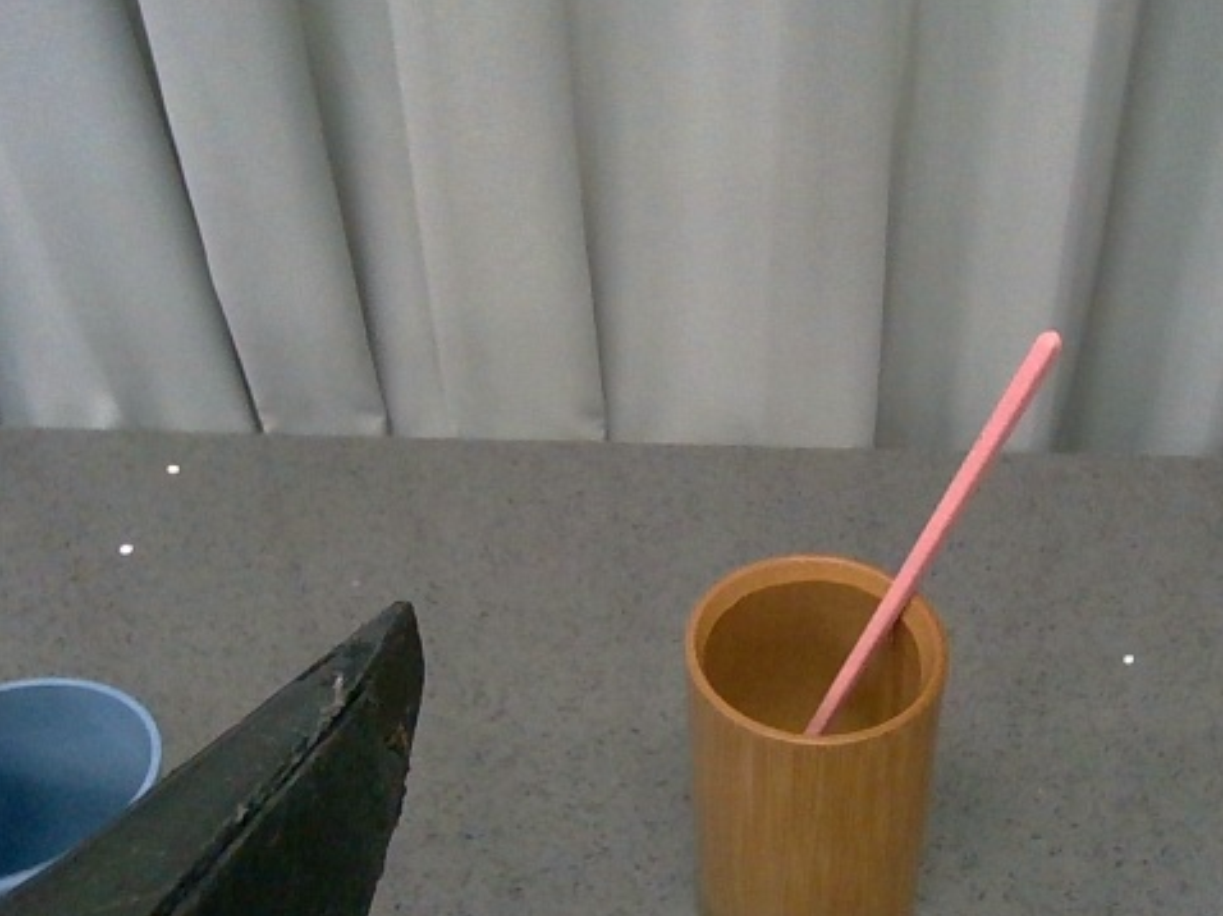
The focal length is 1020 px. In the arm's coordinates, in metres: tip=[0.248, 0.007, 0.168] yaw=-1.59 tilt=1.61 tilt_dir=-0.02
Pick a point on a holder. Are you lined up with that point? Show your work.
Holder: pixel (812, 825)
Going straight down, the gripper lands: below the picture
Offset right in the picture ≈ 0.010 m
Offset up in the picture ≈ 0.129 m
Picture right, in the arm's axes = (cos(yaw), sin(yaw)) = (cos(-1.59), sin(-1.59)) = (-0.019, -1.000)
Picture up, in the arm's axes = (-sin(yaw), cos(yaw)) = (1.000, -0.019)
Move = offset right × picture right + offset up × picture up = 0.010 × (-0.019, -1.000) + 0.129 × (1.000, -0.019) = (0.129, -0.012) m
New position = tip + move = (0.248, 0.007) + (0.129, -0.012) = (0.377, -0.005) m
Length of the move = √(0.129² + (-0.012)²) = 0.130 m
Lined up (within 0.02 m)? 0.130 ≥ 0.02, so no
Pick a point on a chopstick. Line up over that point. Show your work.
Chopstick: pixel (940, 528)
Going straight down, the gripper lands: below the picture
Offset right in the picture ≈ 0.053 m
Offset up in the picture ≈ 0.188 m
Picture right, in the arm's axes = (cos(yaw), sin(yaw)) = (cos(-1.59), sin(-1.59)) = (-0.019, -1.000)
Picture up, in the arm's axes = (-sin(yaw), cos(yaw)) = (1.000, -0.019)
Move = offset right × picture right + offset up × picture up = 0.053 × (-0.019, -1.000) + 0.188 × (1.000, -0.019) = (0.187, -0.057) m
New position = tip + move = (0.248, 0.007) + (0.187, -0.057) = (0.435, -0.050) m
Length of the move = √(0.187² + (-0.057)²) = 0.195 m
Lined up already (within 0.02 m)? 0.195 ≥ 0.02, so no
